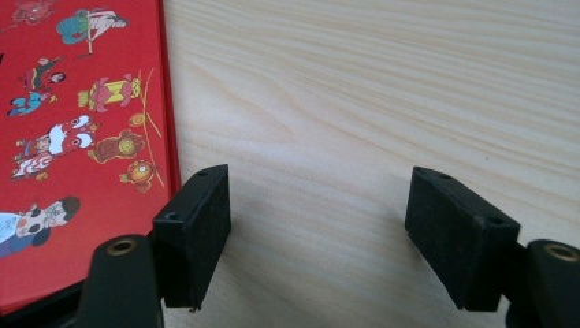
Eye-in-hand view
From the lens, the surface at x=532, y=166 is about 118 mm away.
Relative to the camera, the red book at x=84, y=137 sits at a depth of 112 mm.
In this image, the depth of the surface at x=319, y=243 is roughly 103 mm.
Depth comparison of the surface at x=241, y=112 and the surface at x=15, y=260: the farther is the surface at x=241, y=112.
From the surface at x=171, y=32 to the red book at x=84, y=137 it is 81 mm.
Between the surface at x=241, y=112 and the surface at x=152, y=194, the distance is 53 mm.
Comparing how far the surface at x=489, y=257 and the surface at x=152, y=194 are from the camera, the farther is the surface at x=152, y=194.
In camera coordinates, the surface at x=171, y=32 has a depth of 162 mm.
